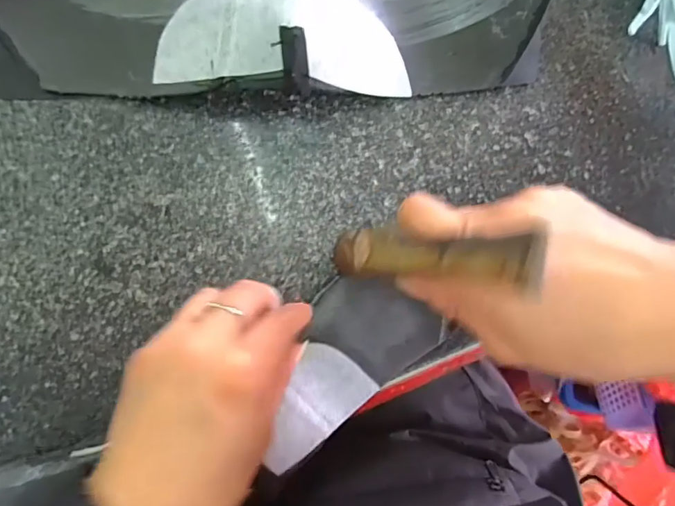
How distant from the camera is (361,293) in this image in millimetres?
269

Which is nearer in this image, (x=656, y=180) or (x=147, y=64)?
(x=147, y=64)

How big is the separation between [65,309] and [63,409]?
5.4cm

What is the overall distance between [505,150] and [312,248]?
0.139m

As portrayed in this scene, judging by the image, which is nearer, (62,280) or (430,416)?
(62,280)

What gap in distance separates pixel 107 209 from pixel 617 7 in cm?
35.4

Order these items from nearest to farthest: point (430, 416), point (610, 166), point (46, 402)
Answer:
point (46, 402)
point (610, 166)
point (430, 416)

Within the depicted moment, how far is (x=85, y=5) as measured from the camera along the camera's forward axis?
10.22 inches

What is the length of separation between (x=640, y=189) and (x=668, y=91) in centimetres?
7.2

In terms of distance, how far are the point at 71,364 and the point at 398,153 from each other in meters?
0.223

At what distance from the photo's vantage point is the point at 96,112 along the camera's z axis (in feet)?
0.849

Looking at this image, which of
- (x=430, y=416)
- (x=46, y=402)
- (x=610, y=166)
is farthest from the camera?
(x=430, y=416)

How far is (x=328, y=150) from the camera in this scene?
0.280 m

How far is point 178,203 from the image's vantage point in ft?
0.859

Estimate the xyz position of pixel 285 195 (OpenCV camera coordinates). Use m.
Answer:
(-0.031, -0.034, 0.274)

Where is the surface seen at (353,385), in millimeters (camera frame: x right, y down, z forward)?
(9, 77, 267)

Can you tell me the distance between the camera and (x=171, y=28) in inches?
10.14

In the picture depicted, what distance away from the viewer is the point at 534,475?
379mm

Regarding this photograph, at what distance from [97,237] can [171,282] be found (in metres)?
0.048

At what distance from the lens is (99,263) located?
0.252 metres

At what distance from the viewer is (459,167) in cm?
29.4

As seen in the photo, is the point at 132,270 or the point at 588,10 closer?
the point at 132,270

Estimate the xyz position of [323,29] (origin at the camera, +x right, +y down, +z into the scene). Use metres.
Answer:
(-0.008, -0.123, 0.258)
